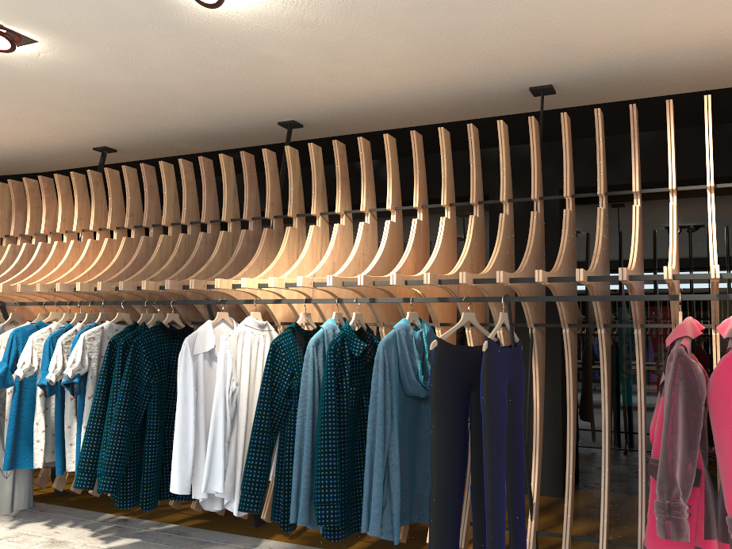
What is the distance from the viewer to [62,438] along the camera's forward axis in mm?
4440

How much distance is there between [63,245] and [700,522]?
16.2 feet

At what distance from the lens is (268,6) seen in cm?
331

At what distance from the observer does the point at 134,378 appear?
4059mm

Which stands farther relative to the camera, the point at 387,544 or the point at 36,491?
the point at 36,491

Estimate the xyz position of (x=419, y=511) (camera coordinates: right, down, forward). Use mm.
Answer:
(279, 1242, 3706)

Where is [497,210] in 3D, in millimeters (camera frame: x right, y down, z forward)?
(1138, -552, 6057)

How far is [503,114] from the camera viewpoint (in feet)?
15.8

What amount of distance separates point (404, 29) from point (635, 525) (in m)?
3.61

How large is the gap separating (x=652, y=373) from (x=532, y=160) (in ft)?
8.70

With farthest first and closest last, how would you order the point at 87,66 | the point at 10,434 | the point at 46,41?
the point at 10,434 > the point at 87,66 > the point at 46,41

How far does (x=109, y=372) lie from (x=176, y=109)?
186 centimetres

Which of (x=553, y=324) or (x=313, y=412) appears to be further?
(x=553, y=324)

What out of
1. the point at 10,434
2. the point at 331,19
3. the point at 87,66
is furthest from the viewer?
the point at 10,434

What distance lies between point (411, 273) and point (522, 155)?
231 cm

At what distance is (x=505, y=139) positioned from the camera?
163 inches

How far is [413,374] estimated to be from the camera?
11.4 feet

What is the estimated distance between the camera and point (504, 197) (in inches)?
161

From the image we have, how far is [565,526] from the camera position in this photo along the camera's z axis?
3668mm

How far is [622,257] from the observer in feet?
19.5

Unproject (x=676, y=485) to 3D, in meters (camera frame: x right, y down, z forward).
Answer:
(1.18, 0.80, 2.68)

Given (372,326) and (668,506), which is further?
(372,326)

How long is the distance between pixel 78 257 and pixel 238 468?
2.66 m
